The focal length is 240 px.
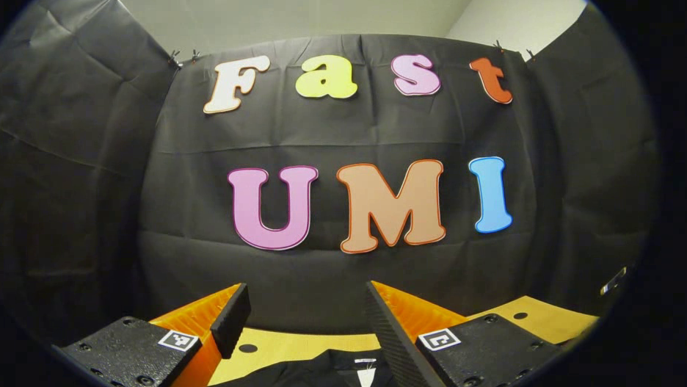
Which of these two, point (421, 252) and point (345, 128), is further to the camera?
point (345, 128)

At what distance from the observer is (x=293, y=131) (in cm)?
72.8

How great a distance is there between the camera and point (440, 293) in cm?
62.7

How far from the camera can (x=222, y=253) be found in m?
0.65

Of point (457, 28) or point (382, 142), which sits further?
point (457, 28)

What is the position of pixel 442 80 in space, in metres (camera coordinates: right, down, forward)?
(0.395, -0.468, 0.731)

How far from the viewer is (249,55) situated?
0.82 m

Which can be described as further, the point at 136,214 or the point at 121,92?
the point at 136,214

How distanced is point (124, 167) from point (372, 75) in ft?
3.32

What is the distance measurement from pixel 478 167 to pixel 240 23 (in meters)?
2.36

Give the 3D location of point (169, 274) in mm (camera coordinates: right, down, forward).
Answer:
(-603, 357, 619)

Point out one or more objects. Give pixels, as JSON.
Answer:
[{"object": "collar", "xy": [352, 375]}]

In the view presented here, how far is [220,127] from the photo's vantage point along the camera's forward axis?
74.6cm

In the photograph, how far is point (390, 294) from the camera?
14.2 cm

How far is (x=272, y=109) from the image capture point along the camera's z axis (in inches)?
29.54

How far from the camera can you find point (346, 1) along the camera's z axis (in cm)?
135.6

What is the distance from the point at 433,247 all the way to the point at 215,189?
726 millimetres

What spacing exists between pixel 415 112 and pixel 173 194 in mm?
925
